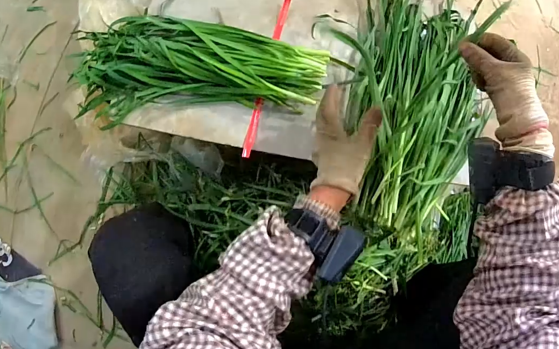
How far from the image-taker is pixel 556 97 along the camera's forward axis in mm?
950

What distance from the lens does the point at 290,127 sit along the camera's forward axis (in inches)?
20.76

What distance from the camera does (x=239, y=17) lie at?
0.56m

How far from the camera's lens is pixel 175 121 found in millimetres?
513

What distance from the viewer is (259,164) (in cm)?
62.1

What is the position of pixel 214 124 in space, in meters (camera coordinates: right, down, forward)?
(-0.104, -0.076, 0.512)

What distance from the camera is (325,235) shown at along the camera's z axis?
1.223ft

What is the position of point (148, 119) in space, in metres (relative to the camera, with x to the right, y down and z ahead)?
(-0.221, -0.085, 0.516)

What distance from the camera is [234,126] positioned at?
0.51m

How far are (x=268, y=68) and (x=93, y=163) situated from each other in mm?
578

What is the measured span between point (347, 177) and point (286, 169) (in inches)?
9.45

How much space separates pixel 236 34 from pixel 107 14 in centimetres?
40.5

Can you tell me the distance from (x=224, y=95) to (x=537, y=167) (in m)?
0.44

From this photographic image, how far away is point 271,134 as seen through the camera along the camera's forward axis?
523 mm

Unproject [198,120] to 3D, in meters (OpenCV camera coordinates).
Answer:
(-0.131, -0.082, 0.512)

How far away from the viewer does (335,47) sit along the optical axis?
21.68 inches
